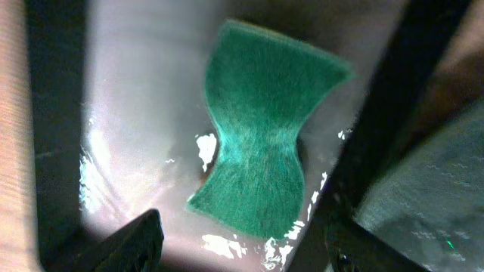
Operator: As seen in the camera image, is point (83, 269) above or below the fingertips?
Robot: below
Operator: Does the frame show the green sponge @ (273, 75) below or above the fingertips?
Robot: above
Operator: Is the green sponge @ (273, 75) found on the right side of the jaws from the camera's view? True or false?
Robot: true
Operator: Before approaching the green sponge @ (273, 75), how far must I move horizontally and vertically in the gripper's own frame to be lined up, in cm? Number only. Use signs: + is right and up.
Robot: [1.5, 4.6]
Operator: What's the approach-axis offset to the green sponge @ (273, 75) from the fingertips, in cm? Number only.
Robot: 4.8
